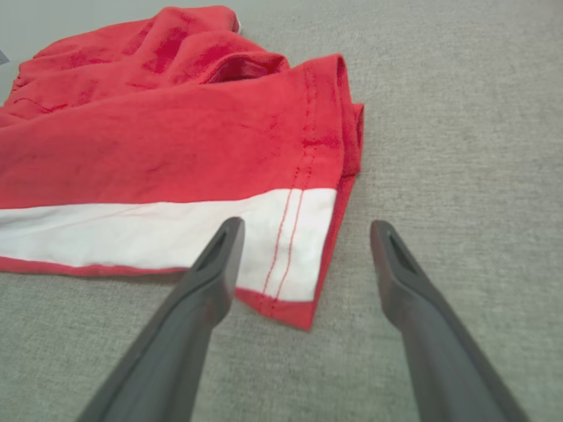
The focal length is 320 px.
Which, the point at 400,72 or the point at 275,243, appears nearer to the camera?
the point at 275,243

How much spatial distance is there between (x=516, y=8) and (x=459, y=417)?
10.53 inches

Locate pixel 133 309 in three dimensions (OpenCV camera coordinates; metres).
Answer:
(-0.061, 0.040, 0.137)

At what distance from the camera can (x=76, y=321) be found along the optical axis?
0.14 meters

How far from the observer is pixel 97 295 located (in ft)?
0.48

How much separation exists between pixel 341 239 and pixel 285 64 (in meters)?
0.11

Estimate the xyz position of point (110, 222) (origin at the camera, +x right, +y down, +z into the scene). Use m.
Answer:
(-0.082, 0.005, 0.162)

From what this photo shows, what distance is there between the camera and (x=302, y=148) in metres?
0.13

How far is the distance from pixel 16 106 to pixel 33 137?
7.0cm

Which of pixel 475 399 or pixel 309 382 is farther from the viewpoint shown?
pixel 309 382

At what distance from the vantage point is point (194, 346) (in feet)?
0.23

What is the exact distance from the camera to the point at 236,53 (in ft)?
0.58

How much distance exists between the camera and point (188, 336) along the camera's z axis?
70 millimetres

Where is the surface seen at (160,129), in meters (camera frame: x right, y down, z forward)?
(-0.055, -0.038, 0.152)

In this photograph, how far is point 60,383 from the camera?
0.431 feet

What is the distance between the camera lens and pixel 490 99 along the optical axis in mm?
148

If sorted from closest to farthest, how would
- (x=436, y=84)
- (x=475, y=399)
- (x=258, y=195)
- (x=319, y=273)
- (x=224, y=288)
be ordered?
(x=475, y=399)
(x=224, y=288)
(x=319, y=273)
(x=258, y=195)
(x=436, y=84)

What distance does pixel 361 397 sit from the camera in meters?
0.10

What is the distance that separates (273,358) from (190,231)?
65mm

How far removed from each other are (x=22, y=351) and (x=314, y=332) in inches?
5.10

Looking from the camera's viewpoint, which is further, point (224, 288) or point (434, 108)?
point (434, 108)

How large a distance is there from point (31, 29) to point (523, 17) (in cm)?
109.7

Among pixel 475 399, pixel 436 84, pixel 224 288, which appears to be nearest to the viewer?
pixel 475 399
